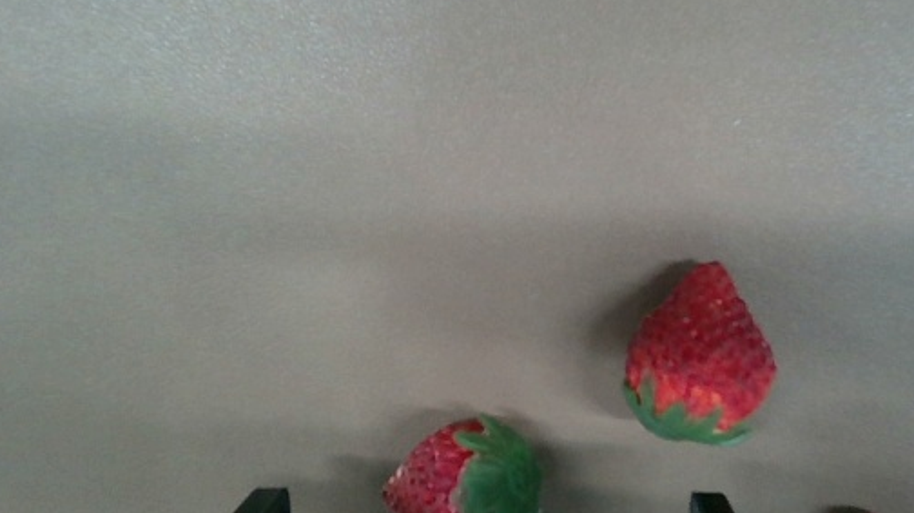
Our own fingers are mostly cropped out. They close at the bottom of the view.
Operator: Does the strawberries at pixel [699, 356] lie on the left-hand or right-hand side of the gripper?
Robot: right
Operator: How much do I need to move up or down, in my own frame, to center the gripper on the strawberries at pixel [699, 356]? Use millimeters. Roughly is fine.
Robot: 41 millimetres up
